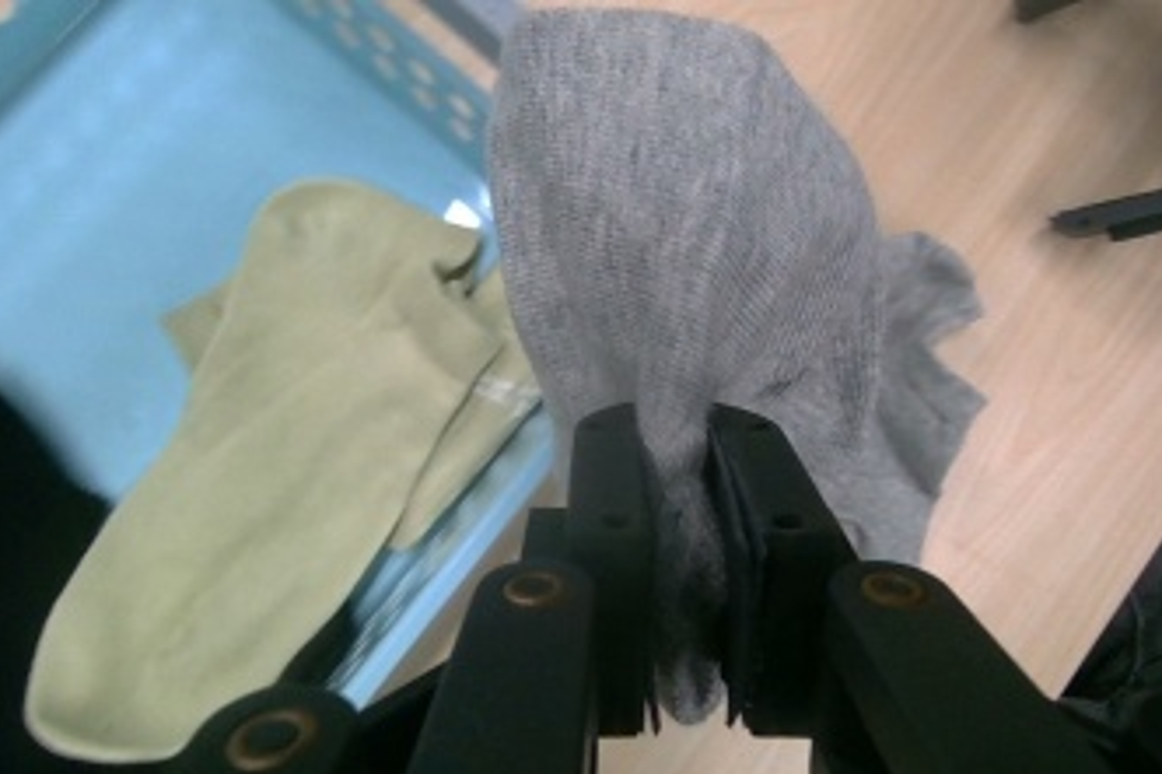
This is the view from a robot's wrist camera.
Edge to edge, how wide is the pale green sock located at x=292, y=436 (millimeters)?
~73 mm

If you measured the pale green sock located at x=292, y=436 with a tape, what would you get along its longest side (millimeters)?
~183 mm

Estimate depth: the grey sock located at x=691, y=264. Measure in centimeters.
~11.6 cm

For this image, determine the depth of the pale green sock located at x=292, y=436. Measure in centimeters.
~23.8 cm

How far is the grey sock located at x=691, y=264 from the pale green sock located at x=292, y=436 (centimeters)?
~16.7 cm

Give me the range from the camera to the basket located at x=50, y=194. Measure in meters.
~0.238 m

